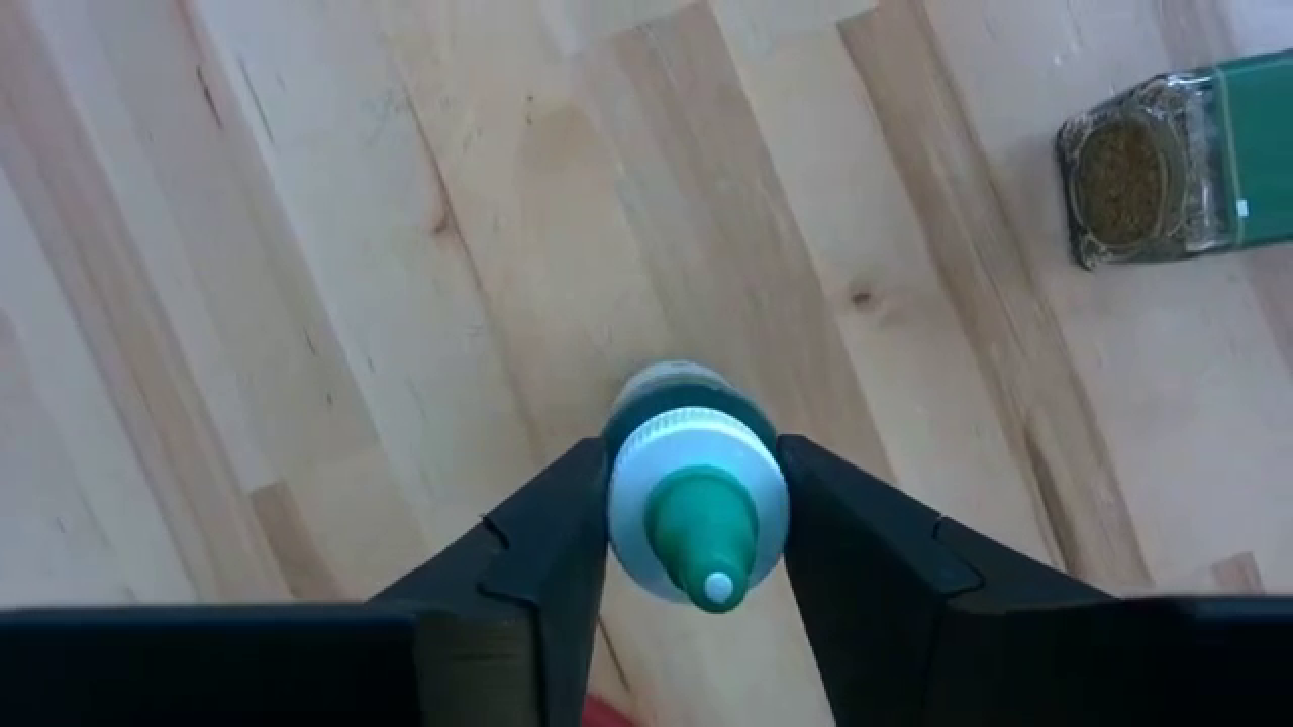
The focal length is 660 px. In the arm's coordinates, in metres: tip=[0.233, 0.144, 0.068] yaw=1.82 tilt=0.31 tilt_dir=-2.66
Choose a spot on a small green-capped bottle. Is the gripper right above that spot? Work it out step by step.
Small green-capped bottle: pixel (693, 503)
Where the gripper would land: (704, 474)
Error right in the image: about -0.002 m
Error up in the image: about 0.001 m
Image right, in the arm's axes = (cos(yaw), sin(yaw)) = (cos(1.82), sin(1.82)) = (-0.247, 0.969)
Image up, in the arm's axes = (-sin(yaw), cos(yaw)) = (-0.969, -0.247)
Move = error right * image right + error up * image up = -0.002 * (-0.247, 0.969) + 0.001 * (-0.969, -0.247) = (0.000, -0.002) m
New position = tip + move = (0.233, 0.144) + (0.000, -0.002) = (0.233, 0.142) m
Distance to move = sqrt(0.000^2 + (-0.002)^2) = 0.002 m
Lined up (within 0.02 m)? 0.002 < 0.02, so yes
